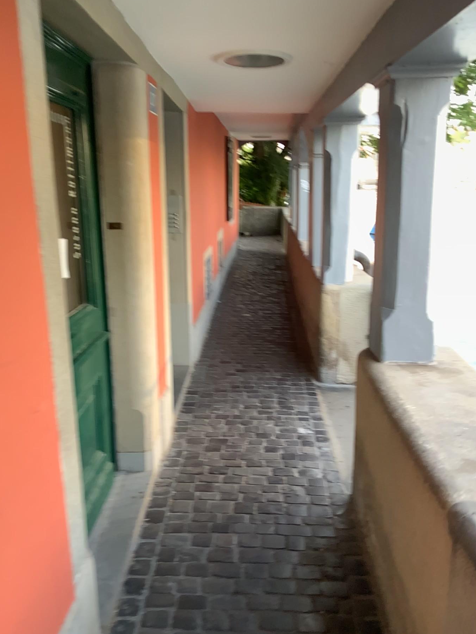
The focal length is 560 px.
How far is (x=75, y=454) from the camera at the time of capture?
5.13 ft

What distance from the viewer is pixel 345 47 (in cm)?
250

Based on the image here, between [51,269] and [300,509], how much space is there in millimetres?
1721

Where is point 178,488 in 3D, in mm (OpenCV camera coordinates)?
(-290, 840, 2737)

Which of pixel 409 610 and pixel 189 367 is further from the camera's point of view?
pixel 189 367

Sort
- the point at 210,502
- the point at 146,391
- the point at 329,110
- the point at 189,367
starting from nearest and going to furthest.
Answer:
1. the point at 210,502
2. the point at 146,391
3. the point at 329,110
4. the point at 189,367

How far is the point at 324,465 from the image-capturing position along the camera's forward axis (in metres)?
3.00

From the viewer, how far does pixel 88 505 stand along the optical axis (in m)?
2.33

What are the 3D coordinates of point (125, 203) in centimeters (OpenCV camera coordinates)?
(-51, -52, 255)

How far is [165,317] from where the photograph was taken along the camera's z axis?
3.83 meters

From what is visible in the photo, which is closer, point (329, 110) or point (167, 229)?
point (329, 110)

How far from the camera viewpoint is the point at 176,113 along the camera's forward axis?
408cm

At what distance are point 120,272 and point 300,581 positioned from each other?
153cm

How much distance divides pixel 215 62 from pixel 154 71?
1.17 ft

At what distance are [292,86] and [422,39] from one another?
1921 mm

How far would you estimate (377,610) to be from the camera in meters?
1.96

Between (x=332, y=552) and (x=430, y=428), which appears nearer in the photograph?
(x=430, y=428)

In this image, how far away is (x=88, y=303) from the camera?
2387mm

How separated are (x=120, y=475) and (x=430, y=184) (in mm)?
1941

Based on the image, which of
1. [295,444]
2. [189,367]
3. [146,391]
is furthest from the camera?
[189,367]

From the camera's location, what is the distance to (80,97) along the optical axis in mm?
2247

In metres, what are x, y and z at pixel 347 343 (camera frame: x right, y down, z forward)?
(0.81, 0.19, 4.11)

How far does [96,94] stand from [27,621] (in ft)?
6.55
